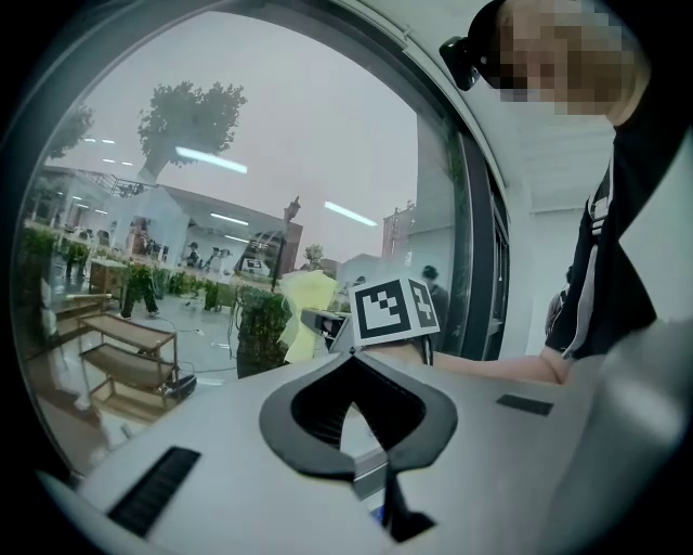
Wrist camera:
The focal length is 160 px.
Question: The cloth located at (x=308, y=291) — depth? (in centimeters) Answer in a sentence.
Answer: Its depth is about 26.1 cm.

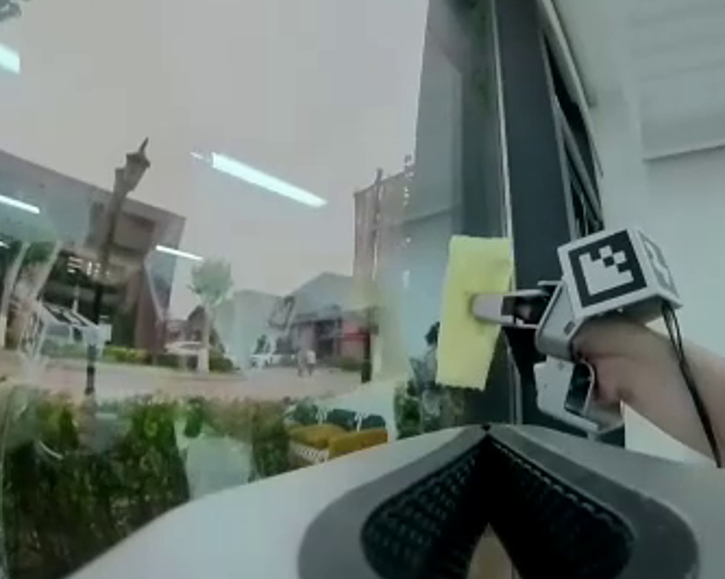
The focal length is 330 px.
Question: The cloth located at (x=469, y=342) — depth? (in centimeters) Answer in a sentence.
Answer: Its depth is about 32.3 cm.

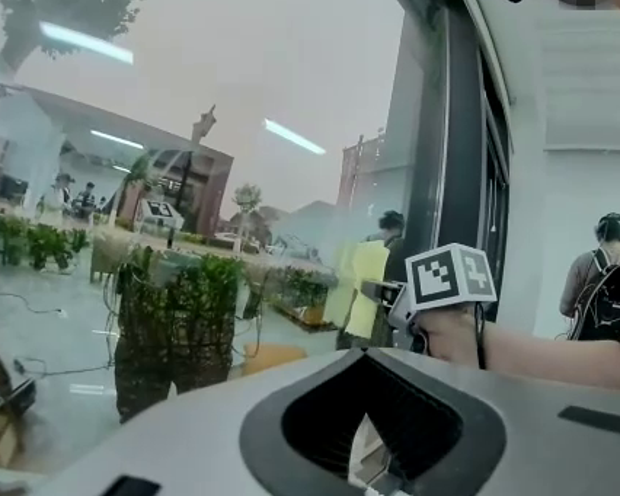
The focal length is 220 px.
Question: The cloth located at (x=364, y=272) — depth? (in centimeters) Answer in a sentence.
Answer: Its depth is about 34.7 cm.

